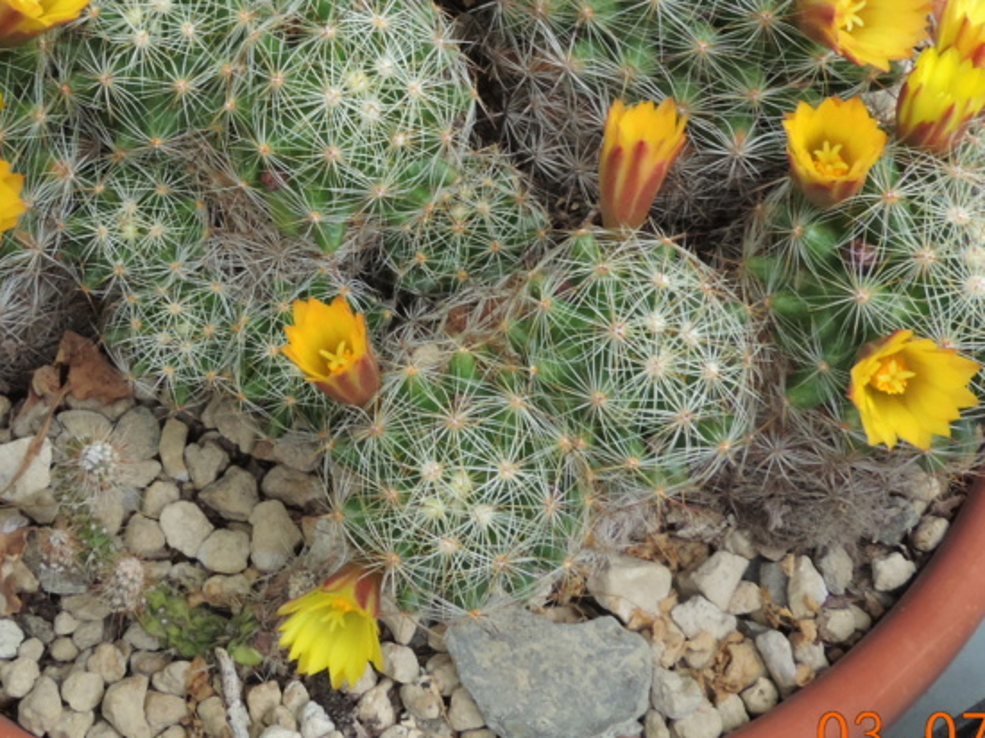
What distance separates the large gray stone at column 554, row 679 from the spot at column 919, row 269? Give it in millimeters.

95 millimeters

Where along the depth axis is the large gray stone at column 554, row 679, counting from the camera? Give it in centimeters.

32.5 centimeters

